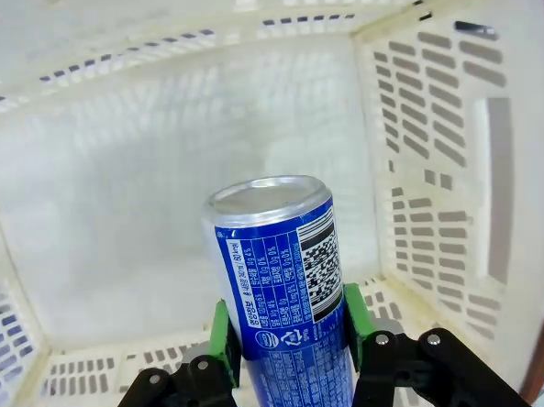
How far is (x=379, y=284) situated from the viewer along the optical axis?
290 millimetres

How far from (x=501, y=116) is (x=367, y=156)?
151mm

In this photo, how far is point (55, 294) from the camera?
0.854 feet

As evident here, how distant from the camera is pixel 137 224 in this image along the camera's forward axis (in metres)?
0.261

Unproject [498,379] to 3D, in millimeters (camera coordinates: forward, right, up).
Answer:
(69, 64, -49)

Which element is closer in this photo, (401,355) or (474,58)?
(401,355)

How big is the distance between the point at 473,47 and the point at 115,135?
0.251 metres

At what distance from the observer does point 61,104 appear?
22.5cm

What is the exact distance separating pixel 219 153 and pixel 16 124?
18.3 centimetres

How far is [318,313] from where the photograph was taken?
0.111 meters

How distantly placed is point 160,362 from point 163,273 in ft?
0.263

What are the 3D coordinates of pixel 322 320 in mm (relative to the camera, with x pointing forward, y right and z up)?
(112, 18, -42)

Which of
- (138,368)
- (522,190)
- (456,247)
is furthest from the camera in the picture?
(138,368)

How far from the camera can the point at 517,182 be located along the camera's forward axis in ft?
0.418

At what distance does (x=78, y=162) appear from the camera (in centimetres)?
23.9

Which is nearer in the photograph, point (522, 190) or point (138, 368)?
point (522, 190)

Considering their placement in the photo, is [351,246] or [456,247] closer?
[456,247]

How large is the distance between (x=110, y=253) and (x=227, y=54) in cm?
19.1

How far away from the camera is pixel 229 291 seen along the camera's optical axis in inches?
4.42

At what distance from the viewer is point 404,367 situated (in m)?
0.091

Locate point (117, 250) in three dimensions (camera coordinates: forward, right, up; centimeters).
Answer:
(26.3, -13.3, -4.0)

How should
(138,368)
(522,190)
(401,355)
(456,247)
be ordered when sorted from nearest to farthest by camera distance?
1. (401,355)
2. (522,190)
3. (456,247)
4. (138,368)

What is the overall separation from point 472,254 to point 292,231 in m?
0.139
